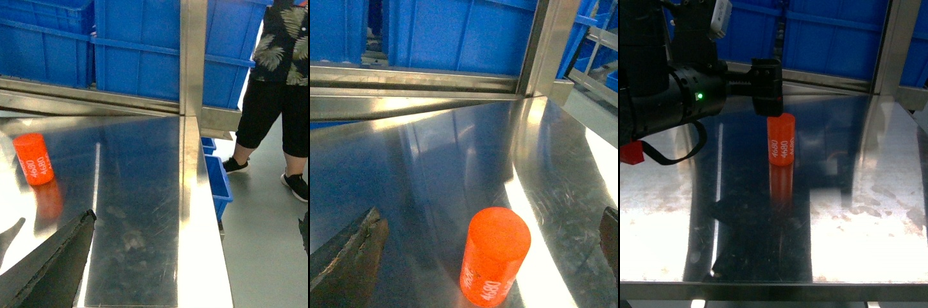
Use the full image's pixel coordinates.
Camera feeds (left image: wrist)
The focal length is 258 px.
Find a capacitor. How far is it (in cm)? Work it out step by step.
Location: (35, 159)
Opposite edges: (25, 133), (43, 184)
Apparent size = sqrt((43 - 25)^2 + (184 - 133)^2) = 54 px
Actual size: about 9.5 cm
Depth = focal length * actual size / apparent size = 258 * 9.5 / 54 = 45.4 cm
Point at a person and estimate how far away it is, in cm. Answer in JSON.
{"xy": [290, 76], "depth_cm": 134.8}
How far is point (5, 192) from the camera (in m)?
0.445
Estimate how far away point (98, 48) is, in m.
0.742
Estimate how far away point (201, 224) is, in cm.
38.4
